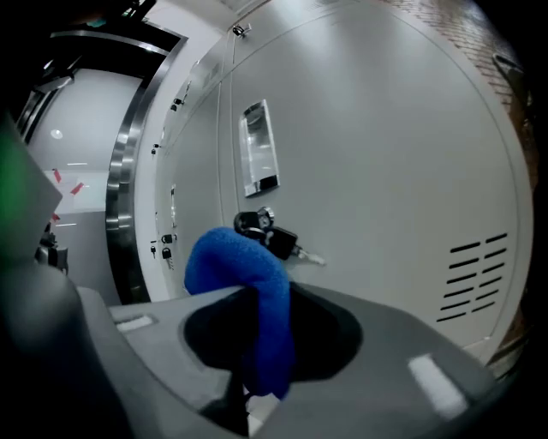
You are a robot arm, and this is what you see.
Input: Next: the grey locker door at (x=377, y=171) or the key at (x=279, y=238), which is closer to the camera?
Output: Going with the grey locker door.
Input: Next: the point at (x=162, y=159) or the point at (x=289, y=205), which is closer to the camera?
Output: Going with the point at (x=289, y=205).
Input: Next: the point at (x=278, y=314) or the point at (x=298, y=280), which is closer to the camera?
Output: Going with the point at (x=278, y=314).
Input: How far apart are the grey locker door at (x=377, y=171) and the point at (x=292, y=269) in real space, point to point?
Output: It comes to 101 millimeters.
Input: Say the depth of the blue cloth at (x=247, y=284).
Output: The depth is 93 millimeters.
